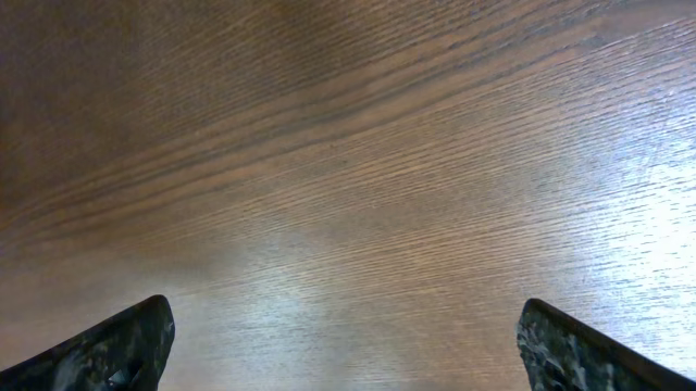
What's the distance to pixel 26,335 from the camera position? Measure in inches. ~13.9 inches
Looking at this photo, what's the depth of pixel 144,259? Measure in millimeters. ~259 millimeters
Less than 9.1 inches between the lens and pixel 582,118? yes
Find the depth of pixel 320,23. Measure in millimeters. ~159 millimeters
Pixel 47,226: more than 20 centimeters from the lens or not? yes
